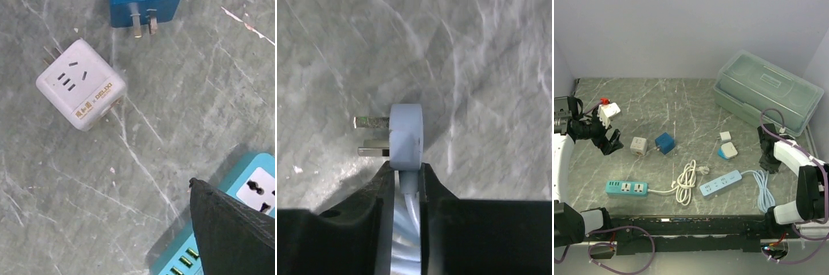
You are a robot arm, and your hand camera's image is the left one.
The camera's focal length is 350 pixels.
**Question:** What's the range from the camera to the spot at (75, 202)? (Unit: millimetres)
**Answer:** 343

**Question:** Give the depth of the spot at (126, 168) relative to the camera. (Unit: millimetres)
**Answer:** 347

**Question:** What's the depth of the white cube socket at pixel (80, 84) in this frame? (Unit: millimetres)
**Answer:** 289

